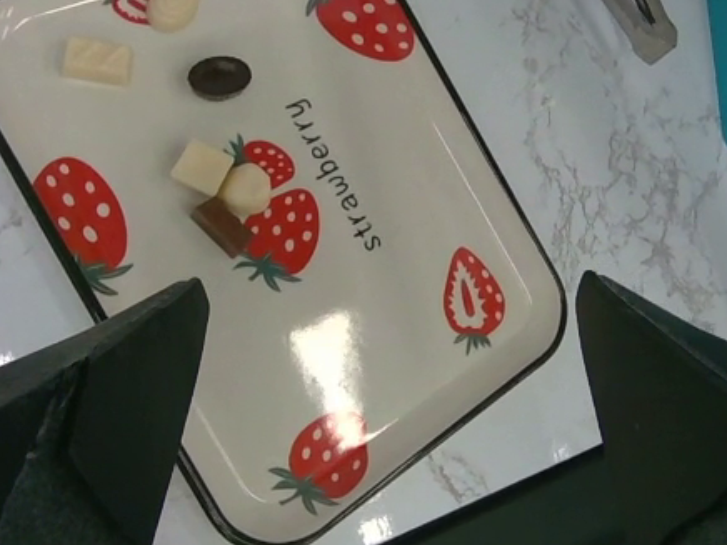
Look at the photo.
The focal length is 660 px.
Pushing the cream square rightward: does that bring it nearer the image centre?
yes
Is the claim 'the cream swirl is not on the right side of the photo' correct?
yes
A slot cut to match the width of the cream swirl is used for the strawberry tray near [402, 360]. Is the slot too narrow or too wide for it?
too narrow
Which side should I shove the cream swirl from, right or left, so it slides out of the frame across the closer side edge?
right
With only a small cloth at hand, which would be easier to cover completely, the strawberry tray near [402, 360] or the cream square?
the cream square
